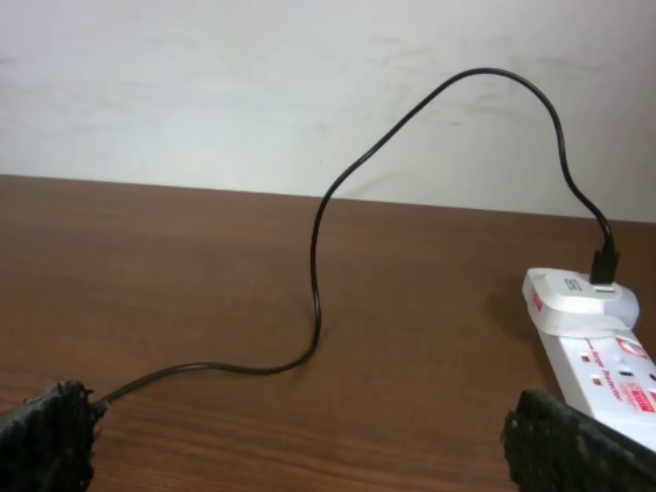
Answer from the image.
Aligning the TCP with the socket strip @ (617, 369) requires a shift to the right.
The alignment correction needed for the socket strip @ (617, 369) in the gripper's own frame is 217 mm right and 135 mm down.
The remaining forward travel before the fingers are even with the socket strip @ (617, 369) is 172 mm.
